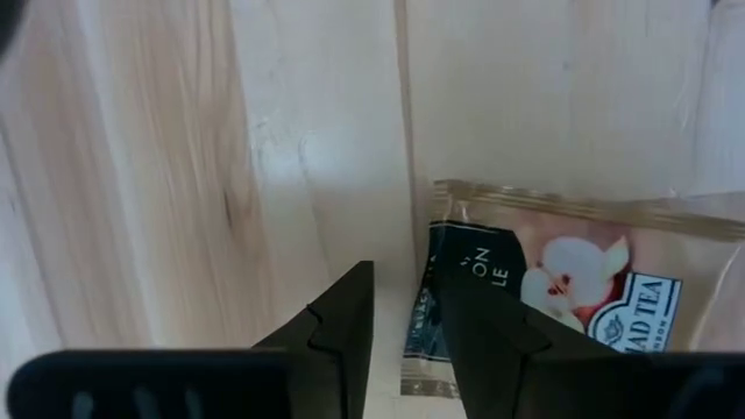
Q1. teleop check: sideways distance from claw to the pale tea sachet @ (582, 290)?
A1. 2 inches to the right.

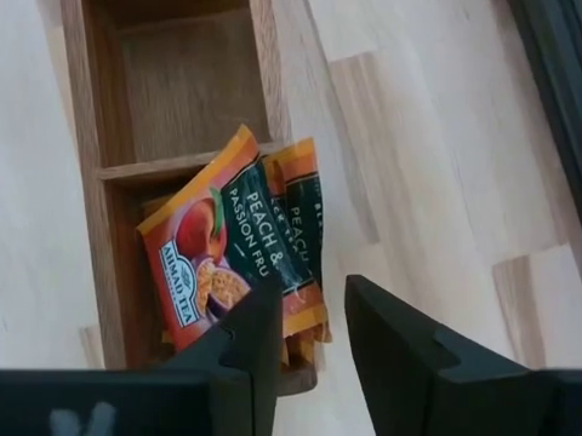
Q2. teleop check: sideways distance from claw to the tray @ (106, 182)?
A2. 3 inches to the left.

